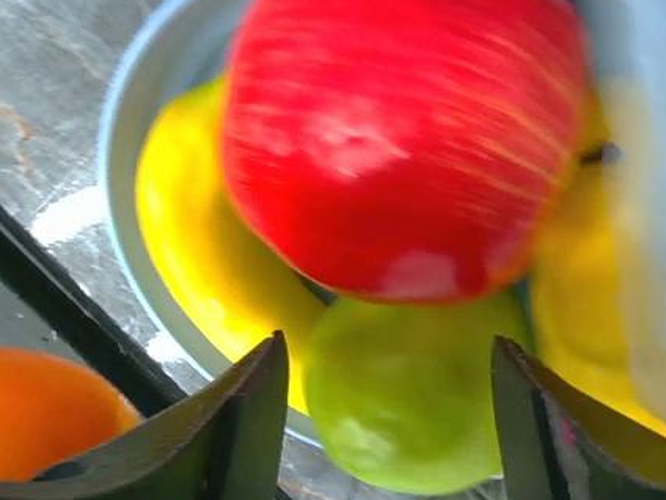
Tell me the distance between the camera and the spot at pixel (137,319). -> 28.1 cm
Compute the depth of the red apple seen at (401,110) in camera coordinates. -> 10.1 cm
Of the spot at pixel (132,370) and the spot at pixel (581,352), which lies nearer to the camera? -> the spot at pixel (581,352)
Estimate depth: the spot at pixel (355,463). -> 16.5 cm
